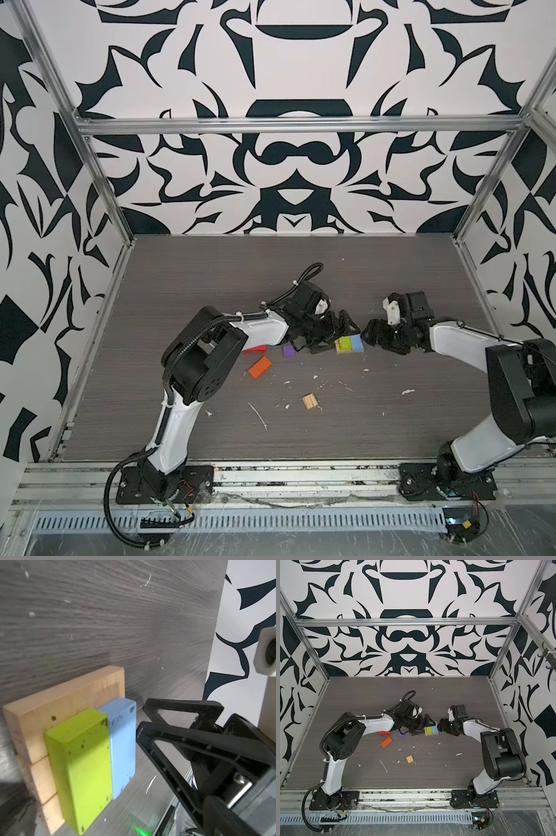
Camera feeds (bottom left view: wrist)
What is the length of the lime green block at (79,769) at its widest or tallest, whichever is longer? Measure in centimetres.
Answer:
Roughly 6.1 centimetres.
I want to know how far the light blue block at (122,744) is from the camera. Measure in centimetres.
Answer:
Around 11.3 centimetres.
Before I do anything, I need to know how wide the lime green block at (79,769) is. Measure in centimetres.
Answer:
Best guess: 3.3 centimetres.
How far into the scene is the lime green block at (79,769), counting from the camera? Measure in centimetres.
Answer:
Roughly 8.6 centimetres.
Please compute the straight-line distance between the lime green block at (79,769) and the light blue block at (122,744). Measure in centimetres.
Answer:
It comes to 3.5 centimetres.
